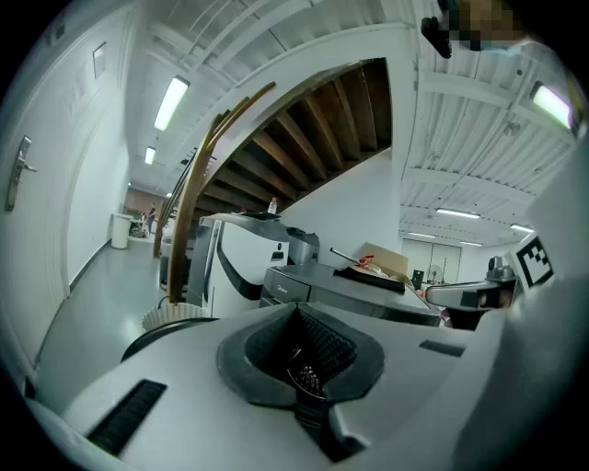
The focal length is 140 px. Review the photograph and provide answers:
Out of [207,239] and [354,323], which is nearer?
[354,323]

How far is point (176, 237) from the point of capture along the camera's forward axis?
1204mm

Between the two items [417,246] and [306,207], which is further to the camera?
[417,246]

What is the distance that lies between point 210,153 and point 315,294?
1822mm

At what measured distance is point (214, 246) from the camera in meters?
0.824

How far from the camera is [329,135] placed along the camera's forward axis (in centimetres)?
125.9

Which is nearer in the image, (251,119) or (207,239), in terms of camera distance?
(207,239)

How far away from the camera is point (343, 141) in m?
1.424

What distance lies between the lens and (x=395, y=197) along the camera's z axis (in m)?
1.687

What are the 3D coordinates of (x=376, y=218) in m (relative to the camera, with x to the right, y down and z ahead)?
(1.049, -0.213, 1.637)

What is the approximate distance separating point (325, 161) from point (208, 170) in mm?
1434

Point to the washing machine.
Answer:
(350,289)

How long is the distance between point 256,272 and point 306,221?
4.500 feet

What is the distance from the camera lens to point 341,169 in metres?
1.815

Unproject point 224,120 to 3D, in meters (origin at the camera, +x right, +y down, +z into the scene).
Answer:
(-0.811, -1.314, 1.214)

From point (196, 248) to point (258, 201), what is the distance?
50.91 inches

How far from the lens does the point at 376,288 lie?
0.495m

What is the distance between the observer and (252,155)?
1.326 m
